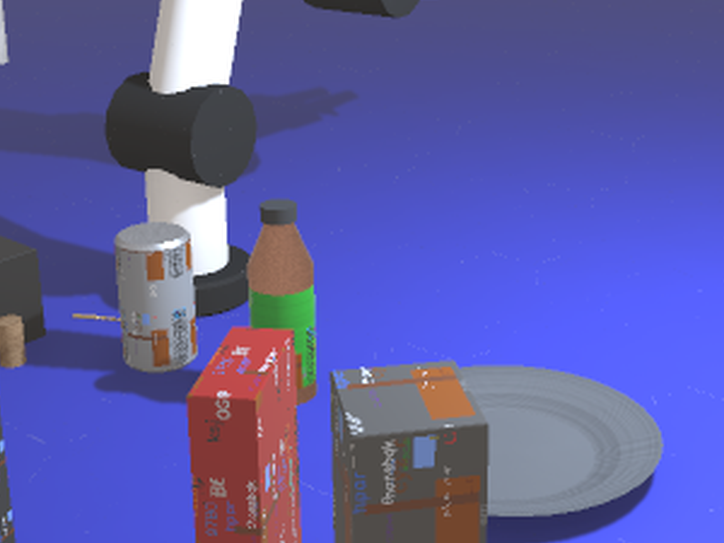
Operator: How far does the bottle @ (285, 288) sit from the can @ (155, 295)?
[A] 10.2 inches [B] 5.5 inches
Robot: B
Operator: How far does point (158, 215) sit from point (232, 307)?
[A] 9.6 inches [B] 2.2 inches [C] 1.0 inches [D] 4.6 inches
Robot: D
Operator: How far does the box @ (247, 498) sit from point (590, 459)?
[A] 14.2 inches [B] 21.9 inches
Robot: A
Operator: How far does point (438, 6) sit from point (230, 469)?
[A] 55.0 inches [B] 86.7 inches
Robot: B
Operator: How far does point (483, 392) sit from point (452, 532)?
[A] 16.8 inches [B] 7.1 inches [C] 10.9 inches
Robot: A
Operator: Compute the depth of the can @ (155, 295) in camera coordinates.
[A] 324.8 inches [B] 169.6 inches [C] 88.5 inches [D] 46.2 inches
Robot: D
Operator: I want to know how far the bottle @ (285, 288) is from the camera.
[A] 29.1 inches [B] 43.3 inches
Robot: B
